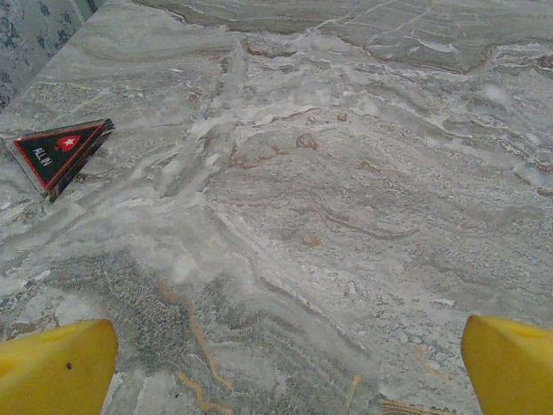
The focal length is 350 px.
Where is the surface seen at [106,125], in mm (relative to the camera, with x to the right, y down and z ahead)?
(-116, -56, 236)

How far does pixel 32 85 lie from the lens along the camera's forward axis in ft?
0.941

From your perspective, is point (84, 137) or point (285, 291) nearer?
point (285, 291)

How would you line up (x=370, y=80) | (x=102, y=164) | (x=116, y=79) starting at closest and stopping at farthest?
1. (x=102, y=164)
2. (x=370, y=80)
3. (x=116, y=79)

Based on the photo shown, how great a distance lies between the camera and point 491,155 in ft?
0.671

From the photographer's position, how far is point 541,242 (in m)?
0.168

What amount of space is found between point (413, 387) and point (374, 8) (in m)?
0.329

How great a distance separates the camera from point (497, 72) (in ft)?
0.834

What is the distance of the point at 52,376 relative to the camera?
7.1cm

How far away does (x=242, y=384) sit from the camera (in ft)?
0.460

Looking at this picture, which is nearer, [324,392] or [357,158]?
[324,392]

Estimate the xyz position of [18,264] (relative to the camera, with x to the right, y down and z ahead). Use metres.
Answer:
(-0.136, 0.030, 0.182)

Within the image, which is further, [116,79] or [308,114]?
[116,79]

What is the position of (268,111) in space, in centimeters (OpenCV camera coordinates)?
(-0.6, -6.8, 24.3)

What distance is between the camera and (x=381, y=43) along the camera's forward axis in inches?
11.35

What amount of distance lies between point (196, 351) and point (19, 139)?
19.2cm

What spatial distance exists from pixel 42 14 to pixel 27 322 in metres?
0.335

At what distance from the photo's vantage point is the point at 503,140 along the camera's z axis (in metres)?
0.212

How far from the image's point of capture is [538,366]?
6.5 centimetres

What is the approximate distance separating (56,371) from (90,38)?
349mm

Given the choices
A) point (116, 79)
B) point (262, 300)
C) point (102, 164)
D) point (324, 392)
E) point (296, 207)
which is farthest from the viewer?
point (116, 79)

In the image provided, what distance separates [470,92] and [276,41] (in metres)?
0.164

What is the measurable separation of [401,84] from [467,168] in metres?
0.089
